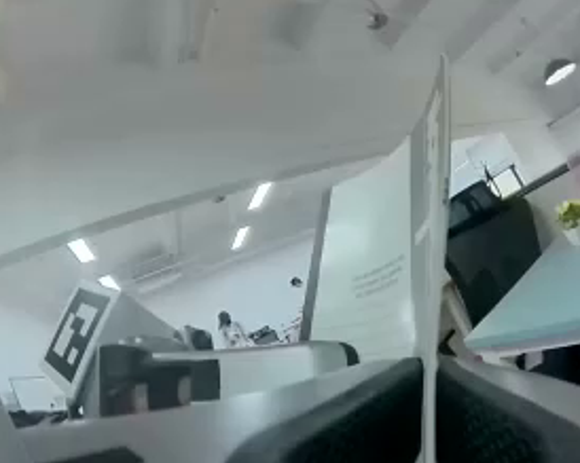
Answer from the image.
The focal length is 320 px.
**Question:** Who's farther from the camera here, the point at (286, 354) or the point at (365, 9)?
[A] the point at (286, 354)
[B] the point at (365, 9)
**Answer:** B

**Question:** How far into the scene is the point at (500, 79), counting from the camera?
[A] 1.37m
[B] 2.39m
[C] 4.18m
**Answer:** C

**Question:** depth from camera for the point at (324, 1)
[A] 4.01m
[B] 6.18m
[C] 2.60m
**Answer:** C

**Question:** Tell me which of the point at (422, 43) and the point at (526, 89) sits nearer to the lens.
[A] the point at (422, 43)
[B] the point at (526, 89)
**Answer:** A

